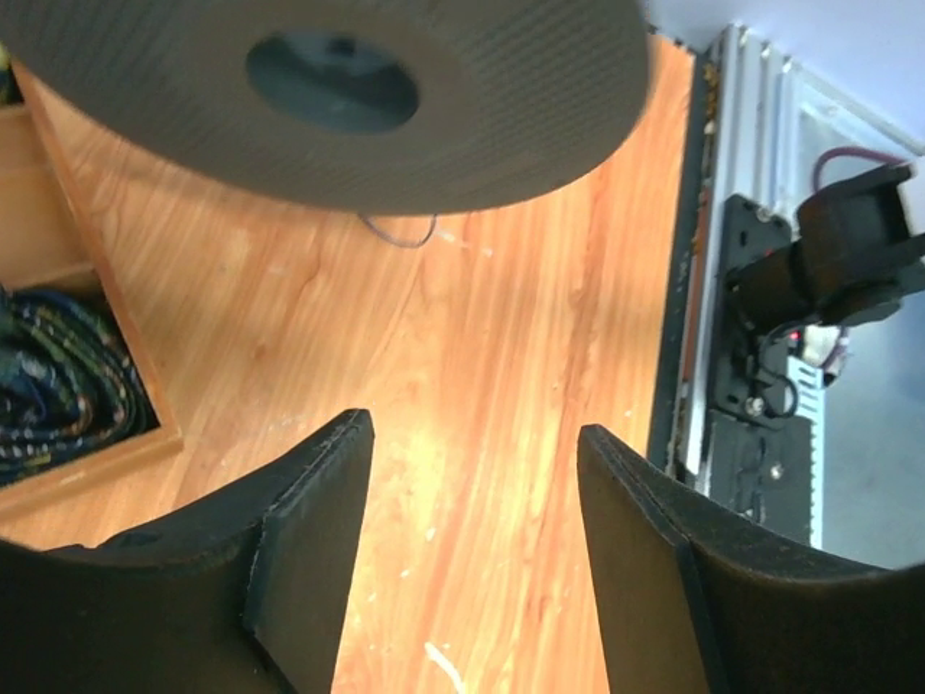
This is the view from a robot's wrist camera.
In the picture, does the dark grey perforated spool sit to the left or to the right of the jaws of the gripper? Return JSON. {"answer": "right"}
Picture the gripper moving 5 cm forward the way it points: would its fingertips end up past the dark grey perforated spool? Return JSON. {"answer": false}
